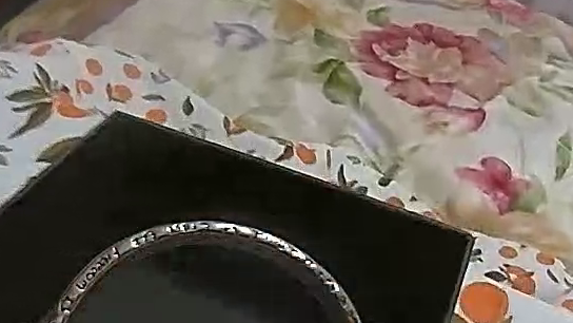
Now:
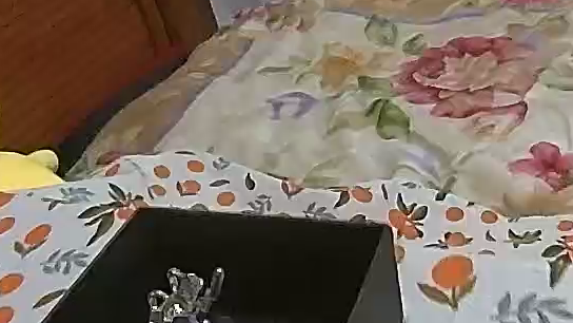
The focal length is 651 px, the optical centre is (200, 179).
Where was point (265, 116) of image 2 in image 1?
[210, 39]
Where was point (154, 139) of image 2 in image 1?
[87, 29]
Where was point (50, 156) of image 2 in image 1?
out of view
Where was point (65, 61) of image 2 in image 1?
out of view
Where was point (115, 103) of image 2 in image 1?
out of view
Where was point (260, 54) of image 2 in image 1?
out of view
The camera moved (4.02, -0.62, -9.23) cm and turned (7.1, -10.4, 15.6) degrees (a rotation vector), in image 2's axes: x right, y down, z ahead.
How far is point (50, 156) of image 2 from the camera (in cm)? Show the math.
Match in image 1: out of view, so can't triangulate
Estimated depth ~ 93.9 cm
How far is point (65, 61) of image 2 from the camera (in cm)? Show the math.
Match in image 1: out of view, so can't triangulate
Estimated depth ~ 119.1 cm
